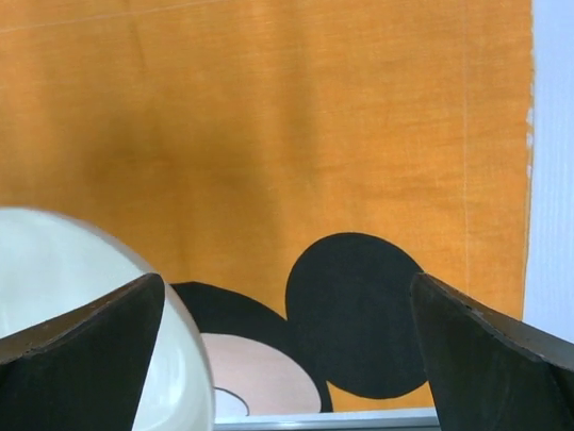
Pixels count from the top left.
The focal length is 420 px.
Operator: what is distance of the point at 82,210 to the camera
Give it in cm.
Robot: 36.4
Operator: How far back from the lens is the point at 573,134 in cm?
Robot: 30.8
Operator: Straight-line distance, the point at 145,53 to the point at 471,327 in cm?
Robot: 31.2
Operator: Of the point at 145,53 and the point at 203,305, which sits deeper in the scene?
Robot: point at 203,305
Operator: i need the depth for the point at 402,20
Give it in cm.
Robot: 30.0
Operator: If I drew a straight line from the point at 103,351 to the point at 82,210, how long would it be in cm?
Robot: 29.5
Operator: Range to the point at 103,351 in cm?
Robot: 10.3
